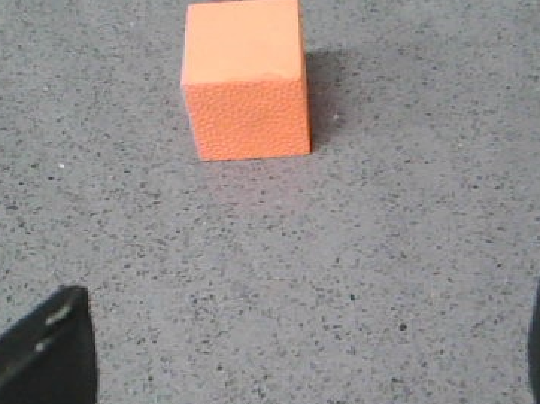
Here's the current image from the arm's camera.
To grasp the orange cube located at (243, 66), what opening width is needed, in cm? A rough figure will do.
Approximately 6 cm
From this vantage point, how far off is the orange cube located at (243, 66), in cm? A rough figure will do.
Approximately 36 cm
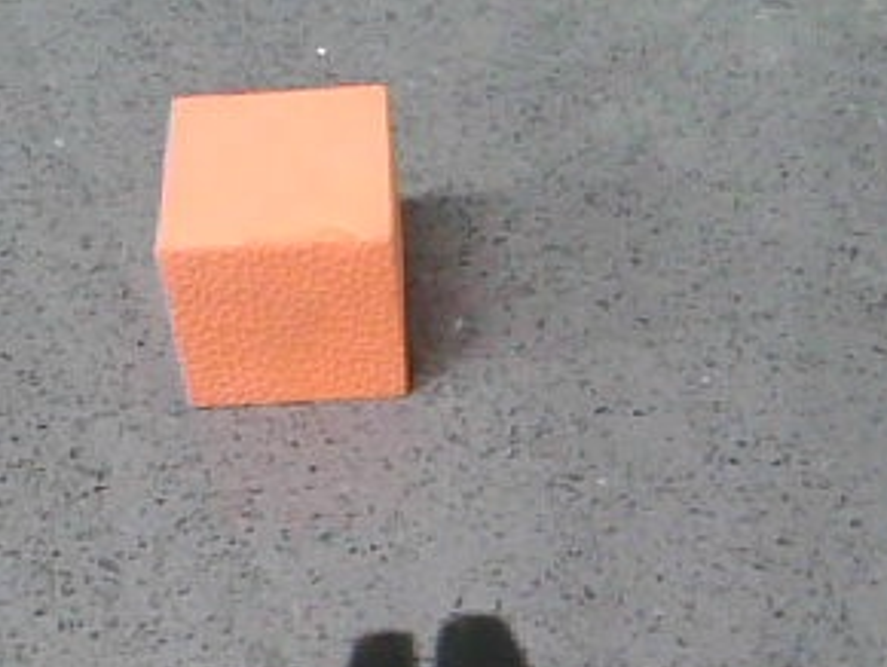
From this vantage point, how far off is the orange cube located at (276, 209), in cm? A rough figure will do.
Approximately 38 cm
